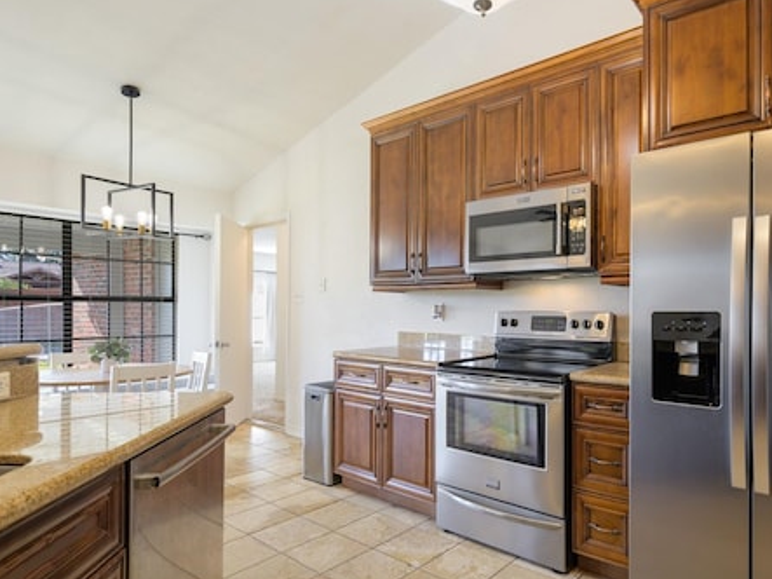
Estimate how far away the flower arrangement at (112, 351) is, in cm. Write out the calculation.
Opposite edges: (89, 350), (130, 350)
Real span: about 33.9 cm
Span in pixels = 130 - 89 = 41 px
Focal length: about 490 px
Depth = focal length * real span / span in pixels = 490 * 33.9 / 41 = 405.1 cm
